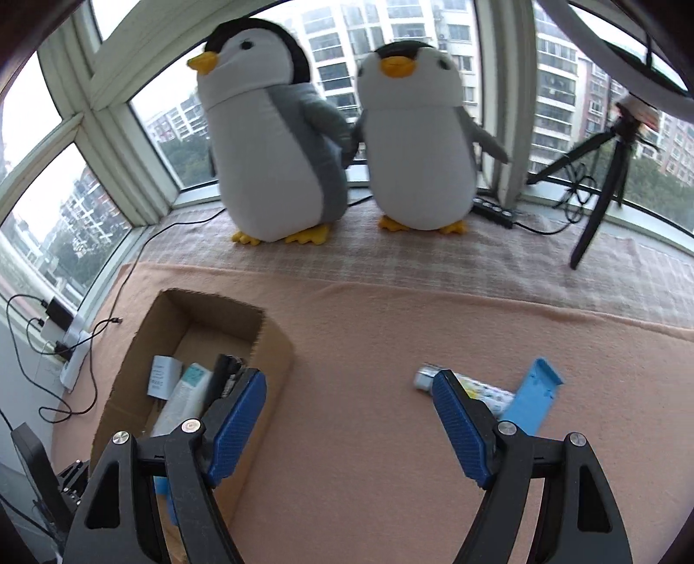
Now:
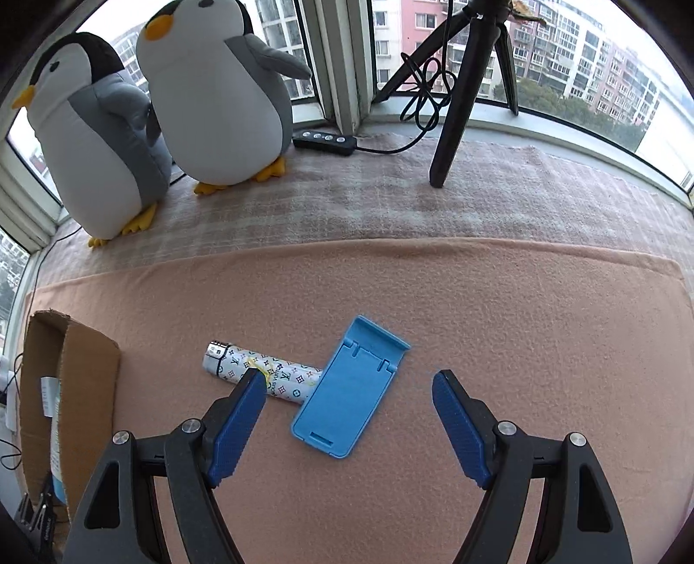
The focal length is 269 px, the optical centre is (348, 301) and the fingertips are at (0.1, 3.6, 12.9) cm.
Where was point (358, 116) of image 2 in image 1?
[515, 194]
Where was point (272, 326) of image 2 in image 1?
[473, 357]
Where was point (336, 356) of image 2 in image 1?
[524, 384]
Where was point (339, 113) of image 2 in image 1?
[506, 189]
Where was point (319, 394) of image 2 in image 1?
[512, 409]
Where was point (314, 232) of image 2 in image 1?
[499, 290]
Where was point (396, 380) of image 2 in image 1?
[551, 404]
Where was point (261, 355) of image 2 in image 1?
[470, 378]
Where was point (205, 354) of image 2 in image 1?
[418, 373]
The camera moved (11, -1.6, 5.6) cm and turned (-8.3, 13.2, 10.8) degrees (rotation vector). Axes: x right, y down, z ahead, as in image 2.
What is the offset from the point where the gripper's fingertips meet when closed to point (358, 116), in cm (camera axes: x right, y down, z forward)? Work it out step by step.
Match in image 1: (515, 194)
Lens distortion: too large to triangulate
Depth: about 24.5 cm
Right of the camera: about 1.2 cm
Down from the camera: about -20.3 cm
Offset = (right, down, depth) - fingertips = (1.2, -20.3, 24.5) - (0.1, 3.6, 12.9) = (1.1, -23.9, 11.6) cm
Would the fingertips close on that exact spot? no
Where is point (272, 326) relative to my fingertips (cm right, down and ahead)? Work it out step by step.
Match in image 1: (473, 357)
Lens distortion: too large to triangulate
Depth: about 17.2 cm
Right of the camera: about -5.0 cm
Down from the camera: about 1.7 cm
Offset = (right, down, depth) - fingertips = (-5.0, 1.7, 17.2) - (0.1, 3.6, 12.9) = (-5.1, -1.9, 4.3) cm
Would the fingertips close on that exact spot? no
